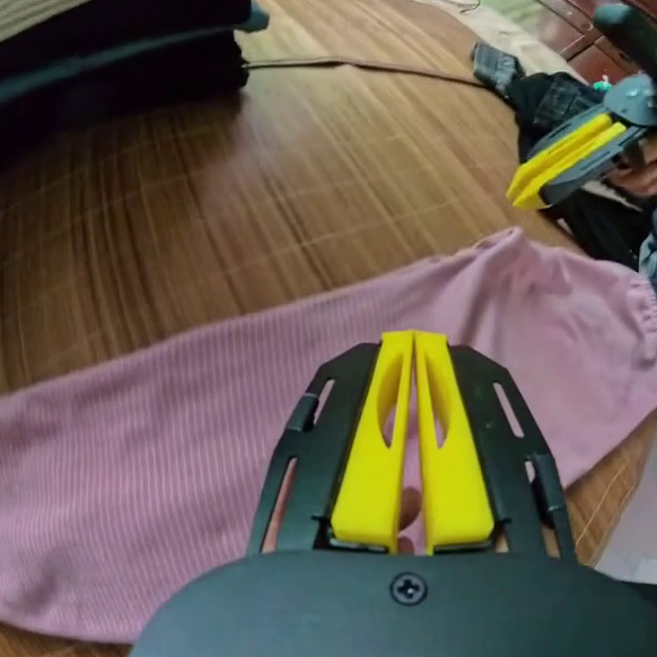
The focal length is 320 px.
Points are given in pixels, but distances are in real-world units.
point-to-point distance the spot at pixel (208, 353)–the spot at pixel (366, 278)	180 millimetres
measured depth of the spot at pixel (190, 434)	240 millimetres
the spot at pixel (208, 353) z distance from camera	261 millimetres
